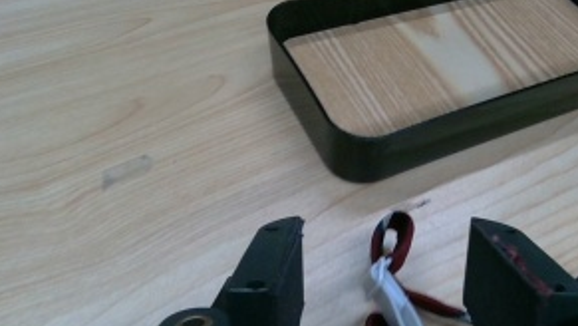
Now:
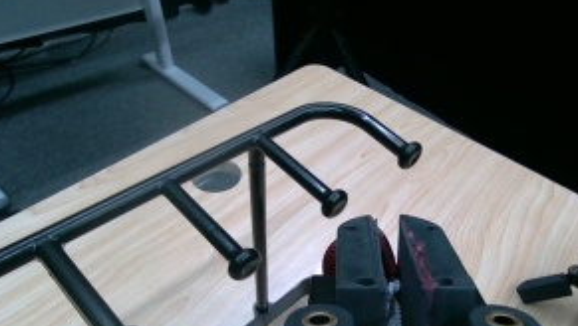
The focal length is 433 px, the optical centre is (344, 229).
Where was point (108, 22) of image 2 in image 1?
out of view
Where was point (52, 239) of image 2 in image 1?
out of view
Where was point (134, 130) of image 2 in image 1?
out of view
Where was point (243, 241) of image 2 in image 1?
out of view
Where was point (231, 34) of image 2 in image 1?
out of view
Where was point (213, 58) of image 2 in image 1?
out of view
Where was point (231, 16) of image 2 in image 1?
out of view
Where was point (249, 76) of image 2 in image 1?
out of view
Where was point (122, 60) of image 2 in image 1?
out of view
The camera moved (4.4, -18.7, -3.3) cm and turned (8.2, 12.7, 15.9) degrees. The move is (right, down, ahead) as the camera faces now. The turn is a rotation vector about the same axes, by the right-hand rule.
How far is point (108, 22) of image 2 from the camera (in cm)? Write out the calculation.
In image 1: out of view, so can't triangulate
Depth: about 183.0 cm
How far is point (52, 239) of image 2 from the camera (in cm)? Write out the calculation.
In image 1: out of view, so can't triangulate
Depth: about 13.9 cm
